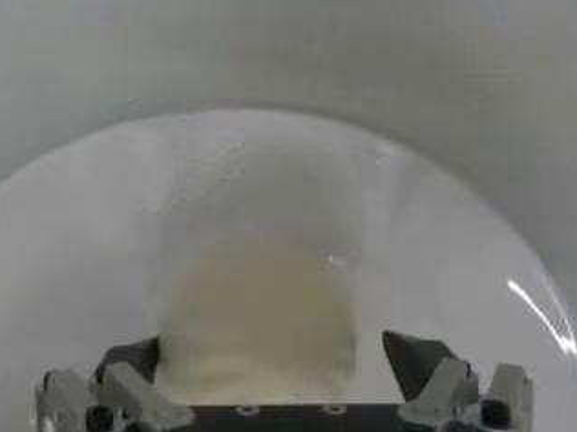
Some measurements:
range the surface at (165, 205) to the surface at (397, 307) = 106 mm
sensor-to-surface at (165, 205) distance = 228 mm
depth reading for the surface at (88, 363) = 227 mm
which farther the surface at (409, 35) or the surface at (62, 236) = the surface at (409, 35)
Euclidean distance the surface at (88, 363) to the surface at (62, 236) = 51 mm
